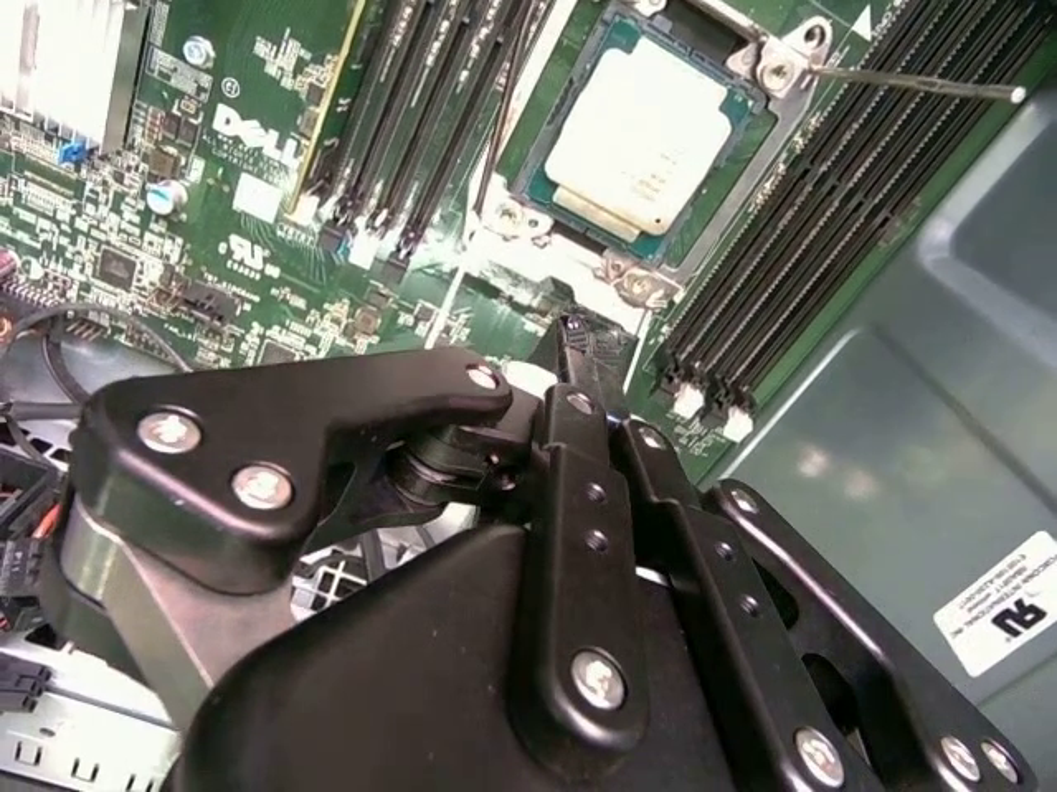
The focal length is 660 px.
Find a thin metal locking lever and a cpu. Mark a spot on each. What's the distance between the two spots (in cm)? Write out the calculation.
Thin metal locking lever: pixel (907, 81), depth ≈ 13.8 cm
Cpu: pixel (649, 131), depth ≈ 18.2 cm
Difference in the image plane ≈ 4.7 cm
Depth difference = 18.2 − 13.8 = 4.4 cm
Distance = √(difference in the image plane² + depth difference²) = √(4.7² + 4.4²) = 6.4 cm
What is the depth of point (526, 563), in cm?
8.3
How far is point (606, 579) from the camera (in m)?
0.079
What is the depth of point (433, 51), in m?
0.178
